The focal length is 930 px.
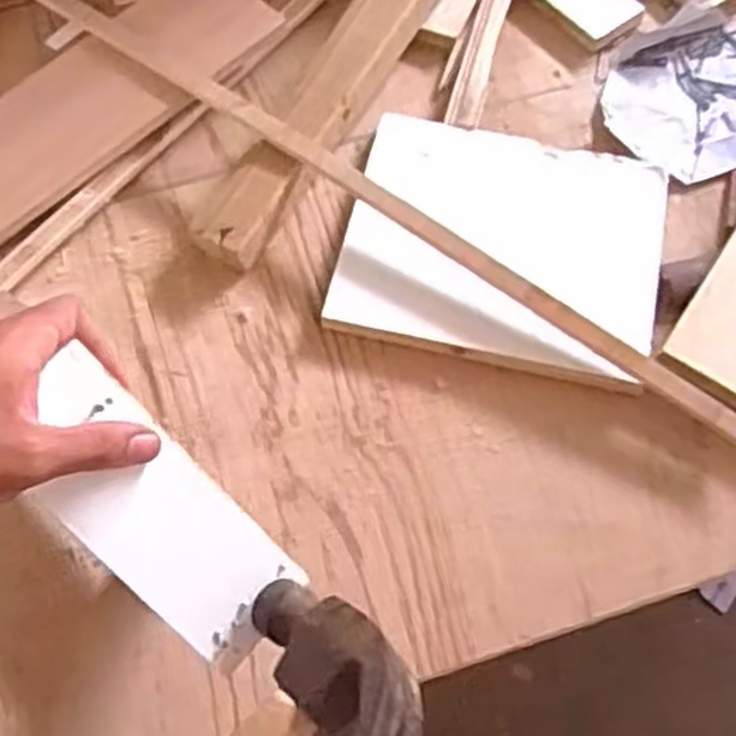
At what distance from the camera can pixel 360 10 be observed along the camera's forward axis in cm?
77.4

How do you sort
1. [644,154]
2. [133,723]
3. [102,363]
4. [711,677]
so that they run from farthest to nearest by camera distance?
[711,677], [644,154], [133,723], [102,363]

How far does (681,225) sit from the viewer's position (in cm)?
73.2

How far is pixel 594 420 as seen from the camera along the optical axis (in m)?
0.650

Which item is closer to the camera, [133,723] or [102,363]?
[102,363]

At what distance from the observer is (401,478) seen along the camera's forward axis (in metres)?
0.641

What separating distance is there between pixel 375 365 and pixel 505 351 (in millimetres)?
94

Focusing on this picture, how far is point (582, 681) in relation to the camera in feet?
4.510

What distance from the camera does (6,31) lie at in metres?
0.814

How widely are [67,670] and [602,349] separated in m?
0.413

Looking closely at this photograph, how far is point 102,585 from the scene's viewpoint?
59.7cm

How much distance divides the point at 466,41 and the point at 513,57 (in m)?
0.046

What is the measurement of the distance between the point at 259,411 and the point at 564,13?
46.5cm

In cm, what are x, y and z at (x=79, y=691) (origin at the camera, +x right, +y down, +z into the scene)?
(-17.8, 19.9, 57.3)

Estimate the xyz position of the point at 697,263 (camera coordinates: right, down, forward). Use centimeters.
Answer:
(24.9, -8.0, 70.7)

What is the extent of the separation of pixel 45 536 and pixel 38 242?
23.2 cm

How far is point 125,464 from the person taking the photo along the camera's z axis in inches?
16.69

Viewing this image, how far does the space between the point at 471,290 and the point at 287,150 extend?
18.0 centimetres

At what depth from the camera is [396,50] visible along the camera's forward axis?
77.7 centimetres

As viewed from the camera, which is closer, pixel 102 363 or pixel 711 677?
pixel 102 363

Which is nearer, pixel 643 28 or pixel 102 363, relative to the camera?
pixel 102 363

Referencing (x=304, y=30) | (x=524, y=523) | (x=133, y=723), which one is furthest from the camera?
(x=304, y=30)

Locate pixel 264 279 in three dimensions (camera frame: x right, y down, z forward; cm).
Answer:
(-7.9, -6.8, 70.7)
